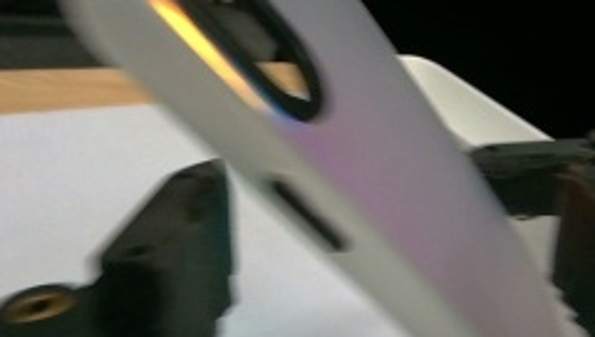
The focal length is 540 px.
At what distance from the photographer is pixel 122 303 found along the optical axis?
0.073m

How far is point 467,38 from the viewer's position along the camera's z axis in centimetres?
118.3

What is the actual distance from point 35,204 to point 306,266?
0.165 meters

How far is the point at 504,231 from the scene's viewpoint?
0.539 feet

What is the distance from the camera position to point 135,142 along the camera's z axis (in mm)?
407

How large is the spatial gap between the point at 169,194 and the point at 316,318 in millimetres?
241

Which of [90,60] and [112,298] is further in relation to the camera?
[90,60]

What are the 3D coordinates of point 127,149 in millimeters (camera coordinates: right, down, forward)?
(-120, -13, 399)

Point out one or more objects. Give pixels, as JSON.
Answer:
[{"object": "case", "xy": [380, 182]}]

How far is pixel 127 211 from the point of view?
1.132ft

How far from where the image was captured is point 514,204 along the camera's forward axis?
16.5cm

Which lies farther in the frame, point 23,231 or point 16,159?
point 16,159

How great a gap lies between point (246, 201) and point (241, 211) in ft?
0.040

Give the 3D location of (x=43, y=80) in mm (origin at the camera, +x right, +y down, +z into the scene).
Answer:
(-215, -75, 480)

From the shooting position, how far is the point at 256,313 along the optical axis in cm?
30.5

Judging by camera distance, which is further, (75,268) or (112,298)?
(75,268)

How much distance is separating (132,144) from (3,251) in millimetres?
132

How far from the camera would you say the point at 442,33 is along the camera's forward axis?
122.4 centimetres
